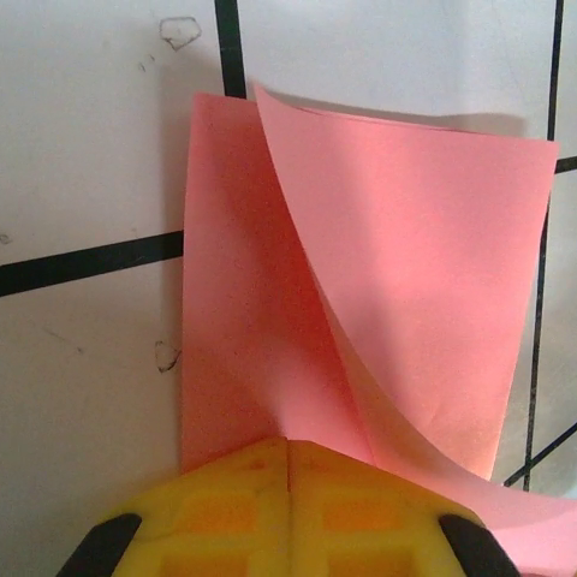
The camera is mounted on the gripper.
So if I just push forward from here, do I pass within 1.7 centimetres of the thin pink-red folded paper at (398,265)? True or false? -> false
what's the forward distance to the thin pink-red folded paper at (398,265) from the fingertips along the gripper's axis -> About 2.5 centimetres, forward only.
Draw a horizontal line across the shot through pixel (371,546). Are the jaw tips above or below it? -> The jaw tips appear above pixel (371,546) in the shot.
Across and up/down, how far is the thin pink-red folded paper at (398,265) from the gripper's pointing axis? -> Move the gripper 2.5 centimetres right and 3.2 centimetres up.
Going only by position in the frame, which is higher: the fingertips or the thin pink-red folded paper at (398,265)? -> In the frame, the thin pink-red folded paper at (398,265) appears higher than the fingertips.
